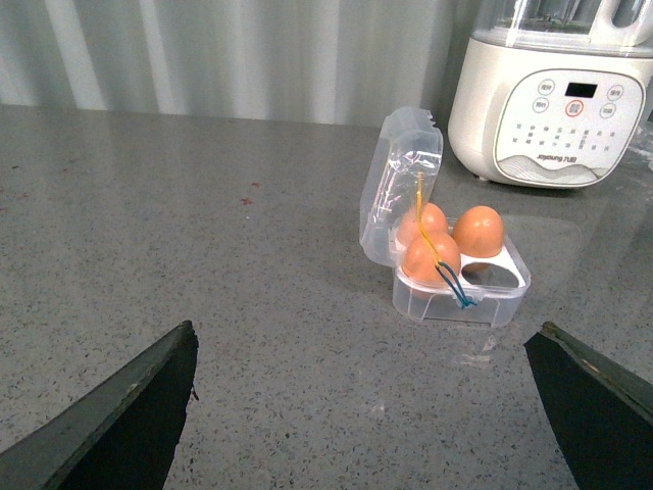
- additional distance the spot at pixel column 300, row 54 beyond the spot at pixel column 274, row 343: 414 mm
